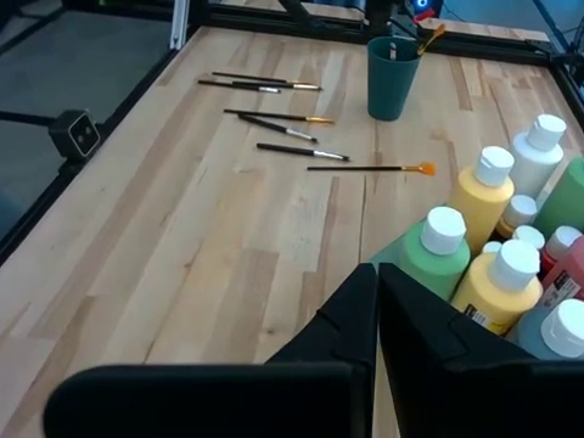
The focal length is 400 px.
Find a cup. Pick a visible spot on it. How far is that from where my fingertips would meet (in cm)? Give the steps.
Where the fingertips would meet: at (386, 282), depth ~ 10.9 cm
Cup: at (391, 73), depth ~ 56.3 cm
Forward = object depth - fingertip depth = 56.3 - 10.9 = 45.4 cm
Right of the fingertips ~ 5.1 cm
Down from the fingertips ~ -22.0 cm
Straight-line distance = sqrt(forward**2 + right**2 + down**2) = sqrt(45.4**2 + 5.1**2 + (-22.0)**2) = 50.7 cm
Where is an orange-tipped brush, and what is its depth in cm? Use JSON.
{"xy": [426, 168], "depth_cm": 55.7}
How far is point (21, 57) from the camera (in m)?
2.19
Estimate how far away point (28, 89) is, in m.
2.00
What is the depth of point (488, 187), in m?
0.33
